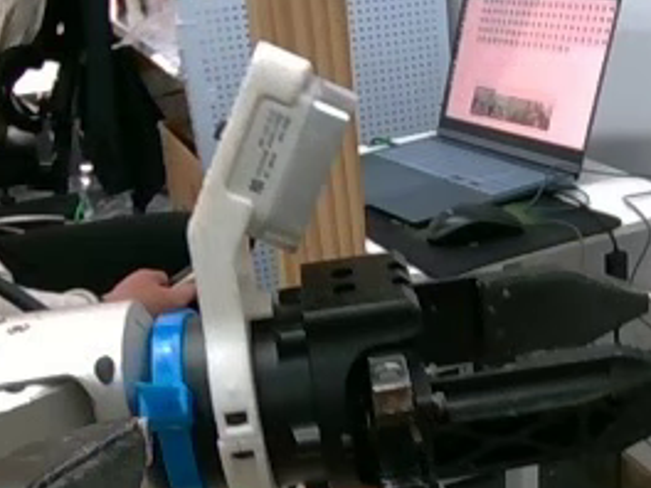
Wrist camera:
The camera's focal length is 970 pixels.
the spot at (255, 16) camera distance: 495 mm
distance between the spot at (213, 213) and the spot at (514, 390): 86 mm
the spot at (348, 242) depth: 537 mm
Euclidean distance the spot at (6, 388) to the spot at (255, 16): 301 mm
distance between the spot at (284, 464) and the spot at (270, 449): 5 mm
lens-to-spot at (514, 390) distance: 240 mm
